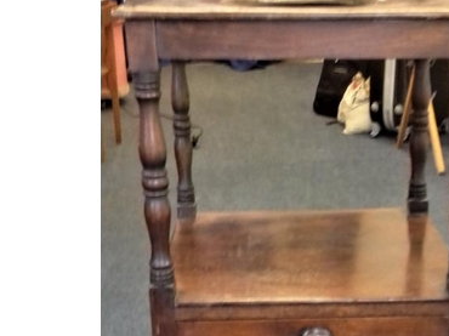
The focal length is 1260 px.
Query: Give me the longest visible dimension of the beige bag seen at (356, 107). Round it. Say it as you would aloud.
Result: Nineteen centimetres.
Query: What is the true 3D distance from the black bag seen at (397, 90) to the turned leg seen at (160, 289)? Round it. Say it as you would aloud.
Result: One hundred ninety centimetres.
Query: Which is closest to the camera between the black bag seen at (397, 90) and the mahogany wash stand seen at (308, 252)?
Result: The mahogany wash stand.
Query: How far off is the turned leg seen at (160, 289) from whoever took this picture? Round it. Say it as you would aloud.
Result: One hundred ninety-nine centimetres.
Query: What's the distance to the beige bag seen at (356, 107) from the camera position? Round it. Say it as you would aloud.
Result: Three hundred ninety centimetres.
